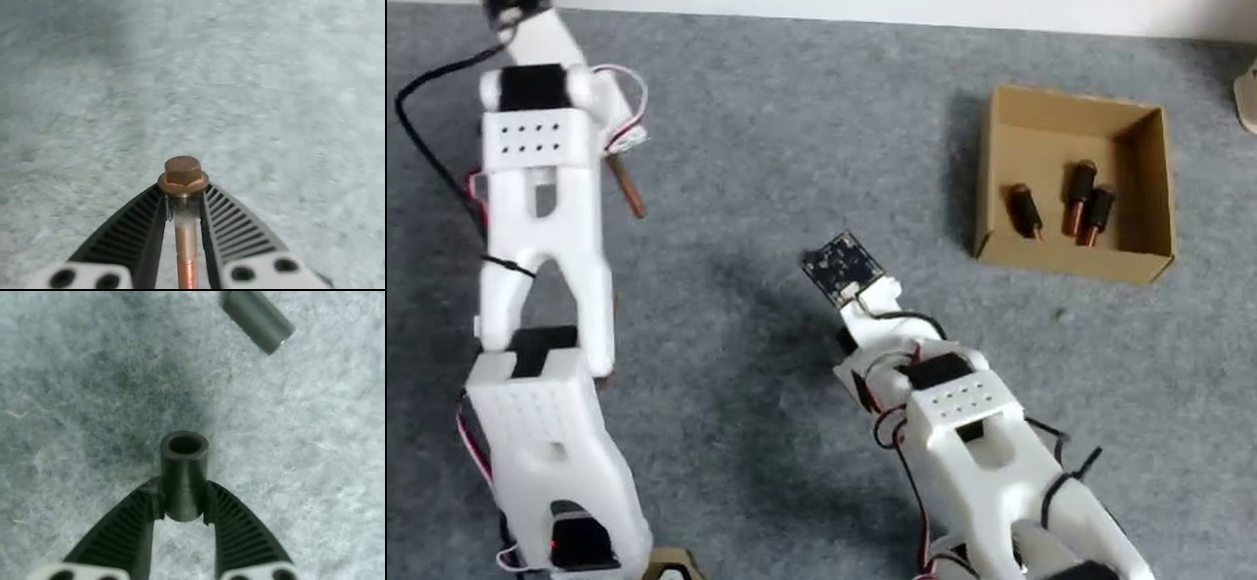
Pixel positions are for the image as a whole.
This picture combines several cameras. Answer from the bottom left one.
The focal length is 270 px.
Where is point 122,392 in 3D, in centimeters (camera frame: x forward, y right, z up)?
(13.1, -3.7, 2.1)

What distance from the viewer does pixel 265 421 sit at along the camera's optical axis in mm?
142

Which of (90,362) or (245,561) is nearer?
(245,561)

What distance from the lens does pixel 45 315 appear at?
126 mm

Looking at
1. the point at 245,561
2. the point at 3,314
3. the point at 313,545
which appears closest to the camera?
the point at 245,561

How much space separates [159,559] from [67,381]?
0.314ft

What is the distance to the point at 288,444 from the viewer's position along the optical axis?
144 mm

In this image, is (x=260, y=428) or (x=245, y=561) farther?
(x=260, y=428)

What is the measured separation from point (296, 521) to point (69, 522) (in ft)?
0.37

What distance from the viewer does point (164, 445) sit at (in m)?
0.10

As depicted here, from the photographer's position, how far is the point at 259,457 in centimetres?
14.1

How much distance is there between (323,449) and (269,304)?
7.9 cm

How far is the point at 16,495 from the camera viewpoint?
12.5 cm

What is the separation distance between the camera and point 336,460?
0.485 feet

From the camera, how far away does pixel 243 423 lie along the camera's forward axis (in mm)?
140

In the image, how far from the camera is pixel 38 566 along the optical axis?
126mm

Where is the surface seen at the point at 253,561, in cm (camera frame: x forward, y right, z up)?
(8.2, 1.6, -3.8)

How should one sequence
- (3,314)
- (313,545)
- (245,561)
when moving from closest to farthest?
(245,561), (3,314), (313,545)

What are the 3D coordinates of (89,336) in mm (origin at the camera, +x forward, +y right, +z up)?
(129, -52, 47)

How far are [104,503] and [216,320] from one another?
0.11 meters

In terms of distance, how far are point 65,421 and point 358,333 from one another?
0.525 feet

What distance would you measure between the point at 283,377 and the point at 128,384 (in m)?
0.08

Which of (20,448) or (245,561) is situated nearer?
(245,561)
